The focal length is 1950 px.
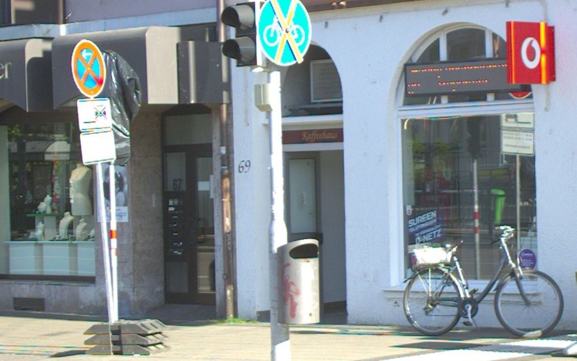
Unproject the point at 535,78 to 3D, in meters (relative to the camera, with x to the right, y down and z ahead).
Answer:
(2.70, -1.11, 21.38)

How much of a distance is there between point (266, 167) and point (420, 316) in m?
3.08

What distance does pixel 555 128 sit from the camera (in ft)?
69.4

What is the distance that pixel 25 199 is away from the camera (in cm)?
2813

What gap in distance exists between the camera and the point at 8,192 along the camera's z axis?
91.5 ft

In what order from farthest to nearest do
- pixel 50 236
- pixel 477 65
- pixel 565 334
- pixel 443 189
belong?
1. pixel 50 236
2. pixel 443 189
3. pixel 477 65
4. pixel 565 334

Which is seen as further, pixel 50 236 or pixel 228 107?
pixel 50 236

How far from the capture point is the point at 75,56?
2471 cm

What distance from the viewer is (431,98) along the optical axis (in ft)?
74.1

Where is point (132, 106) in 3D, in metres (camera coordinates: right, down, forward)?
(-1.68, -0.79, 21.07)

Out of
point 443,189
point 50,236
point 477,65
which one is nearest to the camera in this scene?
point 477,65

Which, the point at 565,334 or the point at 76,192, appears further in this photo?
the point at 76,192

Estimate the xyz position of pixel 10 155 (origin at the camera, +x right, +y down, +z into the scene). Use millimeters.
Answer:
(-3977, -359, 27880)

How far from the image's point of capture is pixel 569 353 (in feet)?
57.9

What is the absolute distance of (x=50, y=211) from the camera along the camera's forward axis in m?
28.0

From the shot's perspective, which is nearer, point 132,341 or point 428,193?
point 132,341

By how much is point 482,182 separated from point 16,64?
6248 millimetres

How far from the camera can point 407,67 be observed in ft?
74.2

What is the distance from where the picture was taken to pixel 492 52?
21.8 metres

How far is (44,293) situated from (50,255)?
734 millimetres

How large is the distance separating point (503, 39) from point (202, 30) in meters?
4.19

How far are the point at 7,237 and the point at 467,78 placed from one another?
862 centimetres

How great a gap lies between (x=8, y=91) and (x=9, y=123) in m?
0.55
